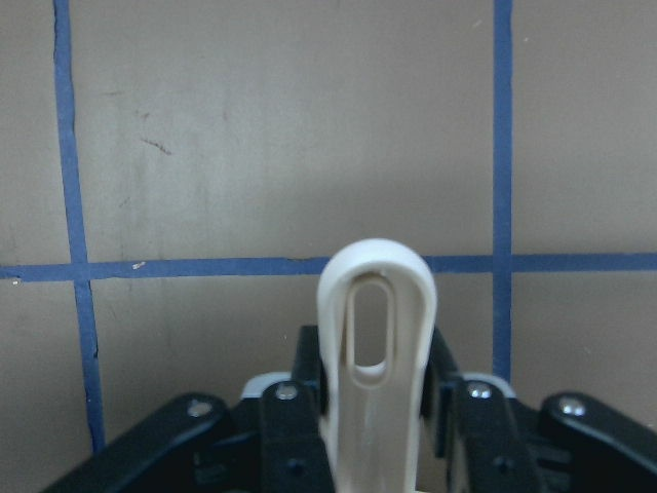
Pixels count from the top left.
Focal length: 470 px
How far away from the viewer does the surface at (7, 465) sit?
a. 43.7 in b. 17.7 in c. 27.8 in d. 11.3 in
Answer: d
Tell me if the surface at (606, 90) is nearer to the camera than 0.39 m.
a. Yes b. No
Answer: a
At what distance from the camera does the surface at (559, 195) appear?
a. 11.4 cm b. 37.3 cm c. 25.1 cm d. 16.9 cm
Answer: c
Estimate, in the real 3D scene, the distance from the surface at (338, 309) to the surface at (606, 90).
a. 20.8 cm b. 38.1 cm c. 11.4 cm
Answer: a
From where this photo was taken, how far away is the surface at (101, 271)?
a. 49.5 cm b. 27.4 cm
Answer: b
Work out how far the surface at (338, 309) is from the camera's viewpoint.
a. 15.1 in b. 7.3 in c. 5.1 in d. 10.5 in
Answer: c
